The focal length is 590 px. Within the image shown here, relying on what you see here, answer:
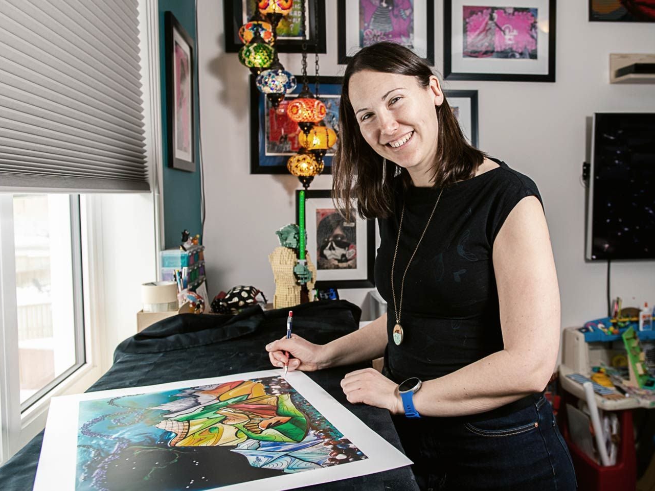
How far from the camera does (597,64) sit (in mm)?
2663

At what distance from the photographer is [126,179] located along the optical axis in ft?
5.32

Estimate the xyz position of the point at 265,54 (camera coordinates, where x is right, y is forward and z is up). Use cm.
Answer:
(-22, 208, 67)

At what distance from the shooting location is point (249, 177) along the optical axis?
8.50 feet

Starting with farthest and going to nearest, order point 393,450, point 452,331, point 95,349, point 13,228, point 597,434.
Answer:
point 597,434
point 95,349
point 13,228
point 452,331
point 393,450

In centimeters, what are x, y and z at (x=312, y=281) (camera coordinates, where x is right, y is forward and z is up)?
(-5, 206, -12)

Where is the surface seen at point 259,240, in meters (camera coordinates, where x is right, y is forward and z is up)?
(-0.30, 2.61, 0.02)

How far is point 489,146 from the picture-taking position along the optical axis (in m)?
2.66

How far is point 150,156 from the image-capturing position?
184cm

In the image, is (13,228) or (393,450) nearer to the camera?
(393,450)

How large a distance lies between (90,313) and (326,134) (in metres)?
1.06

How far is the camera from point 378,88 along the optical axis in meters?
1.03

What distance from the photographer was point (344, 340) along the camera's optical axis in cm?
118

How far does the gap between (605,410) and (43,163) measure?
2.31m

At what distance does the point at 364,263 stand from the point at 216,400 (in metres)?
1.76

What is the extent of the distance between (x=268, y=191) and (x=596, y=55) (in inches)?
63.6

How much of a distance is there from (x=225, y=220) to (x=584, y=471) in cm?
187

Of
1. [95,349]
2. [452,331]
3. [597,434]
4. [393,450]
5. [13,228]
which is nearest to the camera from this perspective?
[393,450]

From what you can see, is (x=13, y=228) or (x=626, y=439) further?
(x=626, y=439)

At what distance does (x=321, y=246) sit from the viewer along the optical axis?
8.61 ft

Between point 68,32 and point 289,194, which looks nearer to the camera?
point 68,32

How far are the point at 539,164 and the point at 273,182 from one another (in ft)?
3.98

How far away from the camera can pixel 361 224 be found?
264 centimetres
